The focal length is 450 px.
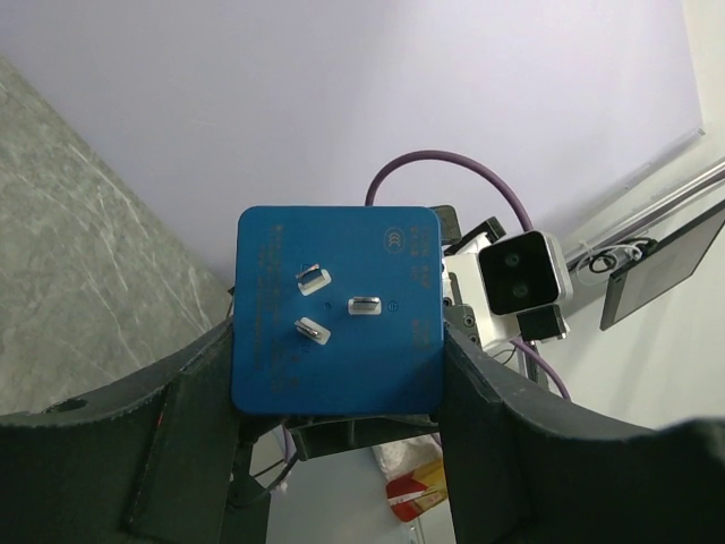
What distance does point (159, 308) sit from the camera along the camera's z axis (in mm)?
541

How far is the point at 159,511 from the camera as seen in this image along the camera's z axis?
3.18 inches

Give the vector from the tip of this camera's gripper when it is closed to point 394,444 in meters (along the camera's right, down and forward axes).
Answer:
(0.070, 0.304, 0.690)

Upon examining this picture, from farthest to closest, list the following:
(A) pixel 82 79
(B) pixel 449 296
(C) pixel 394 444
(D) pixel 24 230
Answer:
(C) pixel 394 444 > (A) pixel 82 79 > (D) pixel 24 230 > (B) pixel 449 296

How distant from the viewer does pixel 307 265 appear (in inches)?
4.93

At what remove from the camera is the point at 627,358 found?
100.4 centimetres

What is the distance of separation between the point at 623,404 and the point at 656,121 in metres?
0.654

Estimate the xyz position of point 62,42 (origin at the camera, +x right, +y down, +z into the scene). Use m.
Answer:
(-0.392, -0.305, 0.576)

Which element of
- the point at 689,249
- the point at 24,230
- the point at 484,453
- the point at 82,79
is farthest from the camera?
the point at 689,249

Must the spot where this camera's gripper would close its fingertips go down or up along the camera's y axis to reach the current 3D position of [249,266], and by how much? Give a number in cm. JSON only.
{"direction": "up", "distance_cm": 2.0}

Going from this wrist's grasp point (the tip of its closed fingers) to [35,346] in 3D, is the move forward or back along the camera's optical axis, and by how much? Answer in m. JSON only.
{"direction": "forward", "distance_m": 0.215}

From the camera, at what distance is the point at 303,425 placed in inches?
6.27

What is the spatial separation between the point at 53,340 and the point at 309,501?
37.5 centimetres

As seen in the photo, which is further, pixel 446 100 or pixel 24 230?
pixel 446 100

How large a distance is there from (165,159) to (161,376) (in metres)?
0.640

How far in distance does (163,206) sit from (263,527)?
0.473m

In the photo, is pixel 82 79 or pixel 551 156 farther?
pixel 551 156

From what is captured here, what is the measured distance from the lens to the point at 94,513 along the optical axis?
2.55 inches

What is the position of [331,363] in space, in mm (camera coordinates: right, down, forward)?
(-8, 24, 120)

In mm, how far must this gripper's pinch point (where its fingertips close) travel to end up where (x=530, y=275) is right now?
136

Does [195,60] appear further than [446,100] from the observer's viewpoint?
No

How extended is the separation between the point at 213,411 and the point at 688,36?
3.026ft

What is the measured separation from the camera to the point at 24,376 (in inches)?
13.39

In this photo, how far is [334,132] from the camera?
26.32 inches

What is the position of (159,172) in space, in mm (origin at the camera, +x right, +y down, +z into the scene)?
(-301, -152, 658)

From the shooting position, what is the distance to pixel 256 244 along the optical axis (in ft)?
0.416

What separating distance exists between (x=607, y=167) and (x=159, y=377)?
85.9 cm
